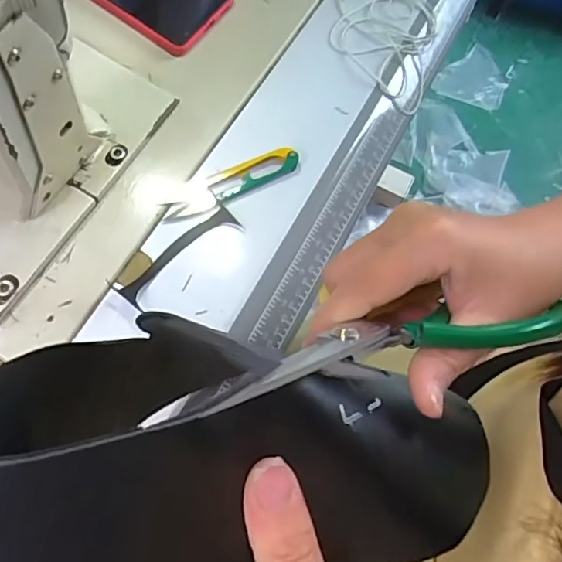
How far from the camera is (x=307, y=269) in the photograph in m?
0.370

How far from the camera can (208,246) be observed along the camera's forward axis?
1.160 feet

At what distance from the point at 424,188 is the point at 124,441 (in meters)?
1.206

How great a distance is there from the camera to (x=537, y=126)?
1.321 metres

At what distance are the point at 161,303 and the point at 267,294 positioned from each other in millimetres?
68

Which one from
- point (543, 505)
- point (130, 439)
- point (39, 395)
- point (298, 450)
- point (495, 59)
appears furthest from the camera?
point (495, 59)

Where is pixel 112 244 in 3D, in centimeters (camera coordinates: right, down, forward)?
(-11.2, -2.5, 34.8)

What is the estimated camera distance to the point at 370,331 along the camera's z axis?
21.5 centimetres

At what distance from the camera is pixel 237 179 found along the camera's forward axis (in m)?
0.369

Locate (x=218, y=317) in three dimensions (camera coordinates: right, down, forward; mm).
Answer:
(-40, 21, 338)

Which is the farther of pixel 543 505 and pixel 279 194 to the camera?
pixel 279 194

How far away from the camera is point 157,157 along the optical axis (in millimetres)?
371

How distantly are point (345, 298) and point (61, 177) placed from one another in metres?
0.220

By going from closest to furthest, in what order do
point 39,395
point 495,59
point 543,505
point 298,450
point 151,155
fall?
point 298,450, point 39,395, point 543,505, point 151,155, point 495,59

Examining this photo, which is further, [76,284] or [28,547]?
[76,284]

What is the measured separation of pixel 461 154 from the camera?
1.291 meters

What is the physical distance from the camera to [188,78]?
1.266 ft

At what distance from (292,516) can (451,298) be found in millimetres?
115

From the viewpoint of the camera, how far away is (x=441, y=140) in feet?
4.264

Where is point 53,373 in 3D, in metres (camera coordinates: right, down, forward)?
(-0.093, 0.037, 0.221)

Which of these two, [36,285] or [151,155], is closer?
[36,285]

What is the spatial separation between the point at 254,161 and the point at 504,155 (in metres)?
1.112

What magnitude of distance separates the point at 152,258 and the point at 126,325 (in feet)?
0.152
